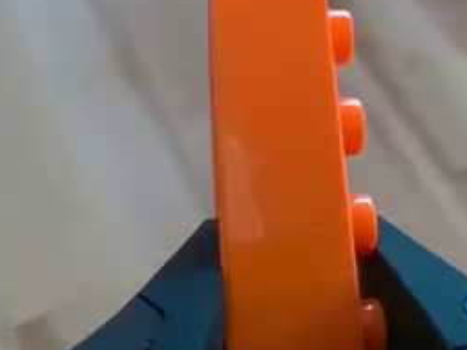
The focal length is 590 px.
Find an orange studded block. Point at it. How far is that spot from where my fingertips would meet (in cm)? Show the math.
Where the fingertips would meet: pixel (290, 246), depth ≈ 10.9 cm
Orange studded block: pixel (305, 334), depth ≈ 8.4 cm
Forward = object depth - fingertip depth = 8.4 - 10.9 = -2.5 cm
Right of the fingertips ≈ 0.0 cm
Down from the fingertips ≈ 0.8 cm
Straight-line distance = √(forward² + right² + down²) = √((-2.5)² + 0.0² + 0.8²) = 2.6 cm
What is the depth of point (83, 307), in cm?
21.7
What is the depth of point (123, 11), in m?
0.283
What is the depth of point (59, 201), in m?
0.237
